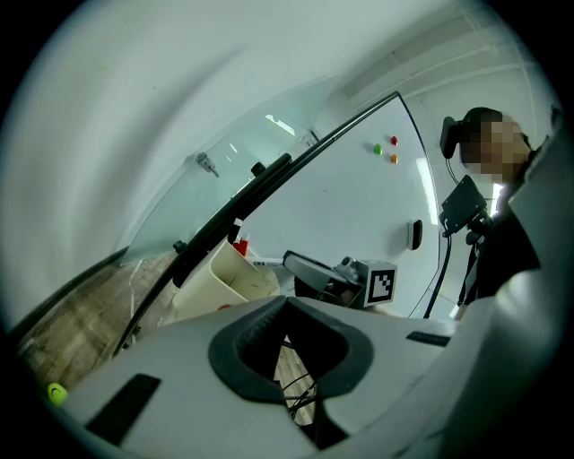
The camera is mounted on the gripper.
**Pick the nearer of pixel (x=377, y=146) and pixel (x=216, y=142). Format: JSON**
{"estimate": "pixel (x=377, y=146)"}

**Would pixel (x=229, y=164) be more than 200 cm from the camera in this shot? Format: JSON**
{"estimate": false}

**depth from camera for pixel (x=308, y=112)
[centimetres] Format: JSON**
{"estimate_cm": 83.0}

